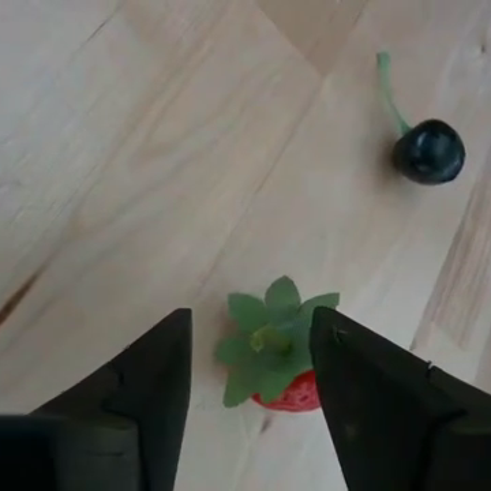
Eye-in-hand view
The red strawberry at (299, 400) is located 32 millimeters from the end effector's fingertips.
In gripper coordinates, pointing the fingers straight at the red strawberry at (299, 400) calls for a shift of 18 millimeters to the right and 26 millimeters down.
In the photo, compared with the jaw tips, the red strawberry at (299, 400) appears lower.
